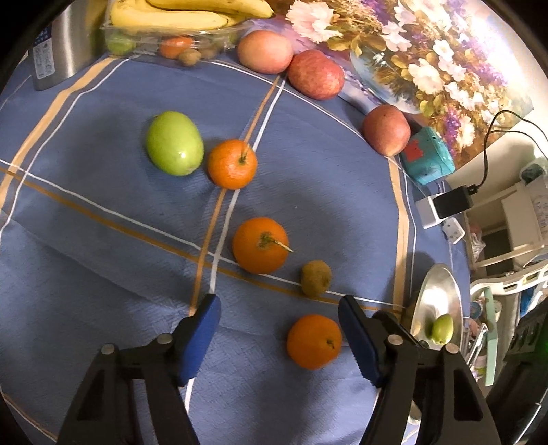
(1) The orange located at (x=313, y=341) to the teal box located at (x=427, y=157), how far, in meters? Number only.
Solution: 0.34
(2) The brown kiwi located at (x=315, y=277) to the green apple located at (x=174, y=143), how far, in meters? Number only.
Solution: 0.13
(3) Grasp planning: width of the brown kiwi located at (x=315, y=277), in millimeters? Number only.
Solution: 23
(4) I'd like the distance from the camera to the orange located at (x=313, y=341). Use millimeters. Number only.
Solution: 123
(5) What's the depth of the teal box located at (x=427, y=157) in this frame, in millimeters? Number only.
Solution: 268
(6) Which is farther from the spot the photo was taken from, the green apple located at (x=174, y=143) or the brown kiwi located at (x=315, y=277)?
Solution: brown kiwi
